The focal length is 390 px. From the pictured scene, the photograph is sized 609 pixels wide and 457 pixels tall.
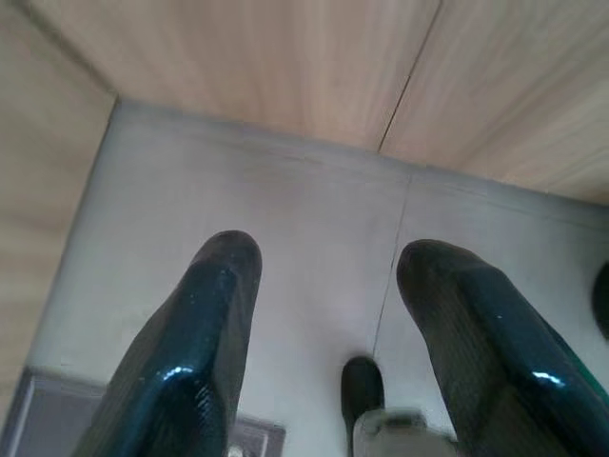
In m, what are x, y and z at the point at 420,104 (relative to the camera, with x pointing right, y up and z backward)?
(0.149, 0.160, -0.506)

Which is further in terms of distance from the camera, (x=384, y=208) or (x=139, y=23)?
(x=384, y=208)

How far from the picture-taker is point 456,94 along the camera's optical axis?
464 mm

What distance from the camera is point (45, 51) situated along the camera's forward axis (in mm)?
546

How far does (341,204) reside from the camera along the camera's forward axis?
69.6 centimetres

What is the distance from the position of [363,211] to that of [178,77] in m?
0.389

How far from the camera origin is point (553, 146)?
51.6 cm

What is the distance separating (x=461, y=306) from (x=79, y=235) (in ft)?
2.424

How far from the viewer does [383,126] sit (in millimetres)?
594

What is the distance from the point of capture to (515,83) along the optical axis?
41.7cm

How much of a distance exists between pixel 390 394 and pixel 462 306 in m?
0.649

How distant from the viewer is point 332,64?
0.474 metres

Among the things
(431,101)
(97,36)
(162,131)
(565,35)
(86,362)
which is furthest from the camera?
(162,131)

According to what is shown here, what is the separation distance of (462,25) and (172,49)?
0.388 metres

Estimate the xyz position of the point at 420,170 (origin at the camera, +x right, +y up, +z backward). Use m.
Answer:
(0.208, 0.100, -0.708)

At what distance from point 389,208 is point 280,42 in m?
0.353

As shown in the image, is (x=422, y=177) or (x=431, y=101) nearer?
(x=431, y=101)

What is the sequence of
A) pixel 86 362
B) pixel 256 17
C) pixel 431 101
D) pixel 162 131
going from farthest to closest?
1. pixel 162 131
2. pixel 86 362
3. pixel 431 101
4. pixel 256 17

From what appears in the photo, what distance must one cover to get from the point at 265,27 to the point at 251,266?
1.398 ft

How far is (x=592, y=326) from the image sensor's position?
2.285 feet

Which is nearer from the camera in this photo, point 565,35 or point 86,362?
point 565,35

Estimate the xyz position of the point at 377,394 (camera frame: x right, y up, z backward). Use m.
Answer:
(0.109, -0.266, -0.594)

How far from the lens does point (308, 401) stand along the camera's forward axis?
2.091 ft
